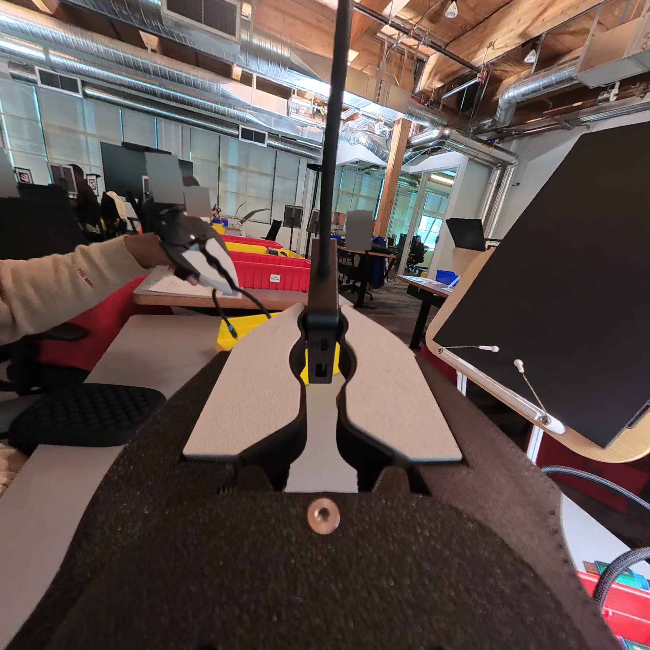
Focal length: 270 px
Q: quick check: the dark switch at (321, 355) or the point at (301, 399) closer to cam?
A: The point at (301, 399)
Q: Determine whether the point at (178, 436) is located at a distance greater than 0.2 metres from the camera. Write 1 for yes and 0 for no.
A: 0
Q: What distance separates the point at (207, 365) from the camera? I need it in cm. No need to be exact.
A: 9 centimetres
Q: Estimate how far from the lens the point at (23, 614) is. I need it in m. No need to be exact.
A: 0.23 metres
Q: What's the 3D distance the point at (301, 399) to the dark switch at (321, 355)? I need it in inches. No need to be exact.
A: 2 inches
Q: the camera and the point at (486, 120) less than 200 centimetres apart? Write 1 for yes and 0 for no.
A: 0
